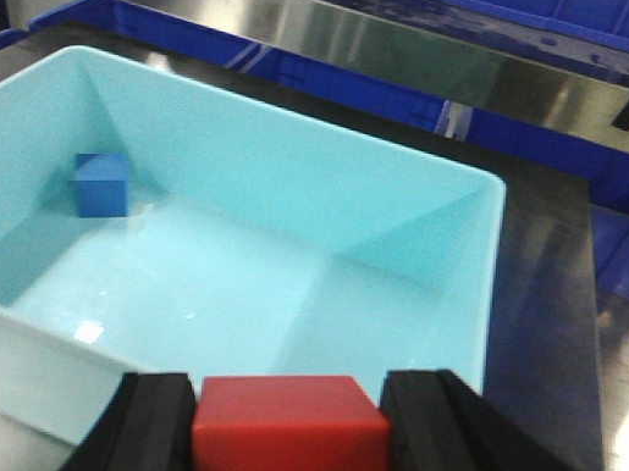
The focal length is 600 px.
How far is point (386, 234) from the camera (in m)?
0.435
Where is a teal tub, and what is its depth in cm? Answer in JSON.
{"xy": [288, 243], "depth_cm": 46.0}
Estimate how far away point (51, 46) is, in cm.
65.6
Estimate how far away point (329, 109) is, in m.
0.644
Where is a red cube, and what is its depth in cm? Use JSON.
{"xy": [291, 448], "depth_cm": 10.0}
